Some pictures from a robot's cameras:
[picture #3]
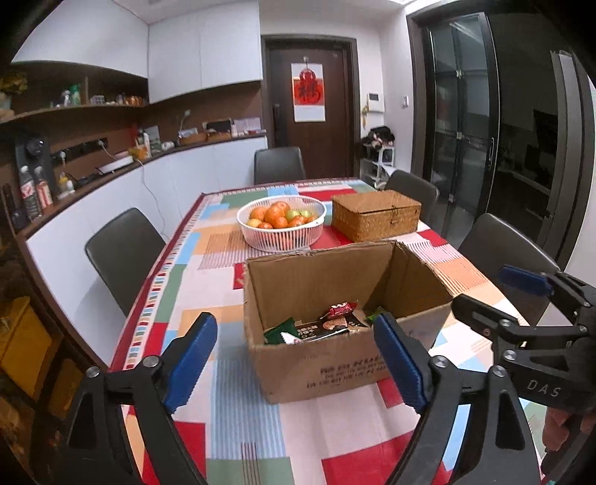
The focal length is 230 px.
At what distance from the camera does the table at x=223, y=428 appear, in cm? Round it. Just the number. 23
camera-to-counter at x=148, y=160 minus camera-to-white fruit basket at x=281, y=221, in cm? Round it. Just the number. 72
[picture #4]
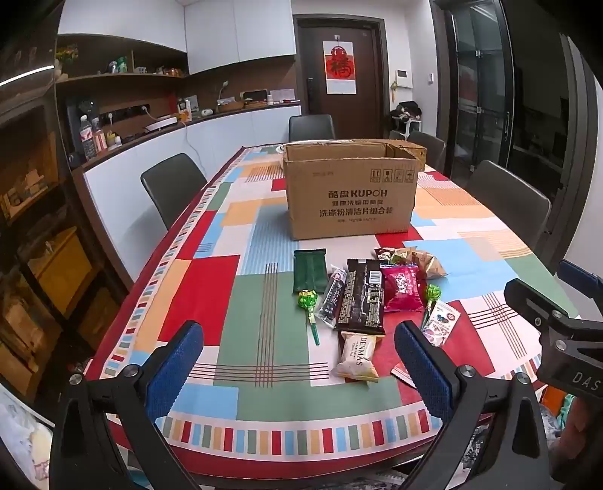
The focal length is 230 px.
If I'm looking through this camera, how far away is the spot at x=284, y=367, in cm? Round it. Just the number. 24
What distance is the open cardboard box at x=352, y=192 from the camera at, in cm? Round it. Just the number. 37
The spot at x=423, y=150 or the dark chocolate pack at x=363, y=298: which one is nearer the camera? dark chocolate pack at x=363, y=298
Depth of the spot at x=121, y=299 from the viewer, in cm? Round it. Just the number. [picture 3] 62
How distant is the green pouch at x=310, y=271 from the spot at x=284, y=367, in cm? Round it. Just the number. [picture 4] 15
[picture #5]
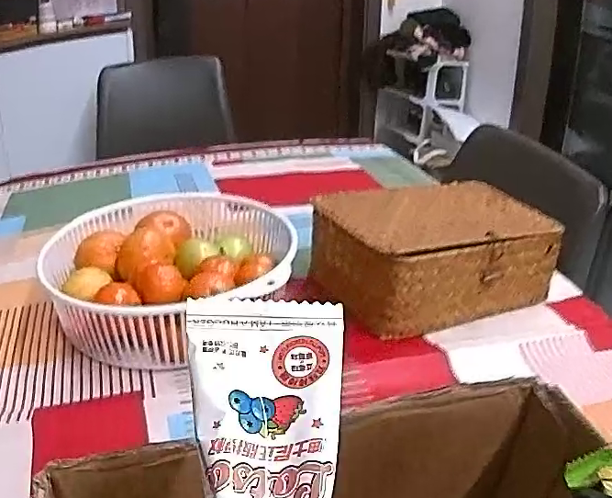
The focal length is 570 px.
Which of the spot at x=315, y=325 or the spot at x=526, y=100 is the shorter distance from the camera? spot at x=315, y=325
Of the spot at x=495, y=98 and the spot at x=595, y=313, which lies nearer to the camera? spot at x=595, y=313
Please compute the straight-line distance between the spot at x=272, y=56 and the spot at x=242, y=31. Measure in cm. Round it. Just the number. 17
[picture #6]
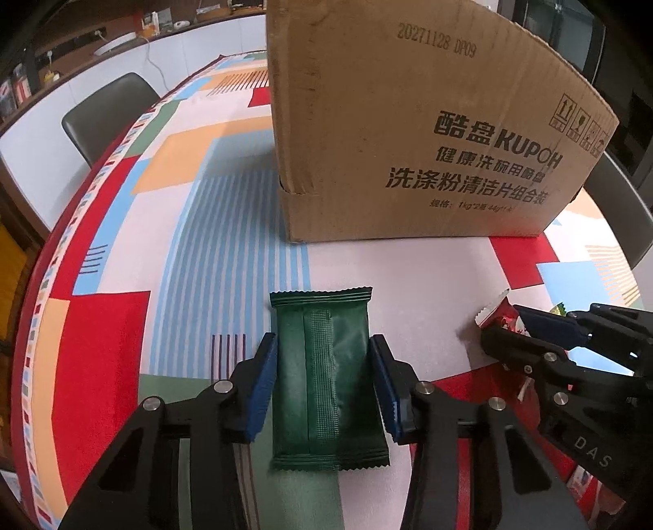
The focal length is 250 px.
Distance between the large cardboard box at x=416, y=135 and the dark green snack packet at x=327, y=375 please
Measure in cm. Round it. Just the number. 12
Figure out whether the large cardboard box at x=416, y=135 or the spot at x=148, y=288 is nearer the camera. large cardboard box at x=416, y=135
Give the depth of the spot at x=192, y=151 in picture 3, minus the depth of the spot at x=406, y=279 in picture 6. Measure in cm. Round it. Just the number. 154
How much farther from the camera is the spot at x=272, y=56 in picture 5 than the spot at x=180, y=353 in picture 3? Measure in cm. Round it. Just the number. 227
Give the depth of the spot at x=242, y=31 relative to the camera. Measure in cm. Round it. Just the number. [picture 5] 227
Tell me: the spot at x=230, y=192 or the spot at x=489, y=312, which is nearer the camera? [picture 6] spot at x=489, y=312
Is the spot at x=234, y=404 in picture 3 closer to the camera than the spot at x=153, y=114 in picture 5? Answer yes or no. Yes.
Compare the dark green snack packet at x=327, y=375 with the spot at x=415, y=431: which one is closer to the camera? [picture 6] spot at x=415, y=431
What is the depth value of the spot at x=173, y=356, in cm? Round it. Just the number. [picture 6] 12
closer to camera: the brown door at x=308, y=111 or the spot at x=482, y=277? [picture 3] spot at x=482, y=277
